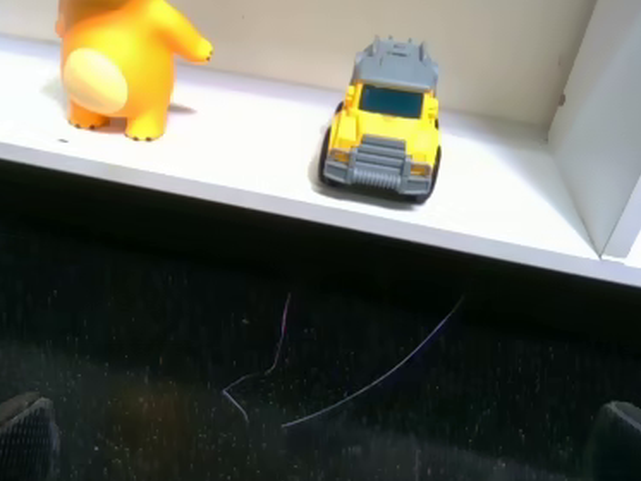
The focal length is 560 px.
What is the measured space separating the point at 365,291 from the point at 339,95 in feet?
0.532

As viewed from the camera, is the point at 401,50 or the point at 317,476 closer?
the point at 317,476

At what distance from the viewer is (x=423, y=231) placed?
0.303m

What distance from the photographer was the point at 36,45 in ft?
1.529

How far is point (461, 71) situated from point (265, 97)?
0.152 metres

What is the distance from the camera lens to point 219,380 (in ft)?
1.012

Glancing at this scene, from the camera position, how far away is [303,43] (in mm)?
448

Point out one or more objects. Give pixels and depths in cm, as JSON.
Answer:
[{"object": "orange duck", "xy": [117, 42], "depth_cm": 30.4}, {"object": "truck", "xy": [390, 122], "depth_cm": 29.1}]

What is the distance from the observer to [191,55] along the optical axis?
0.328 m

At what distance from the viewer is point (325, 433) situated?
0.943 feet

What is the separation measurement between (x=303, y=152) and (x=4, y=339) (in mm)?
211

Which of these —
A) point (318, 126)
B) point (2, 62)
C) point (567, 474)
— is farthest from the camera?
point (2, 62)

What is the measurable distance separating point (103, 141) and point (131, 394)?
150 millimetres

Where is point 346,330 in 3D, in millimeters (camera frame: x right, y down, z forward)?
(16, 59, 361)

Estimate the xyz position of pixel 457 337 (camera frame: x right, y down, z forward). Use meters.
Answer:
(0.090, 0.064, 0.370)

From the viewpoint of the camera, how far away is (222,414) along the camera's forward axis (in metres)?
0.288

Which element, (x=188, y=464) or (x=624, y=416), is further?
(x=188, y=464)

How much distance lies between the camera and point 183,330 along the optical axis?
339mm
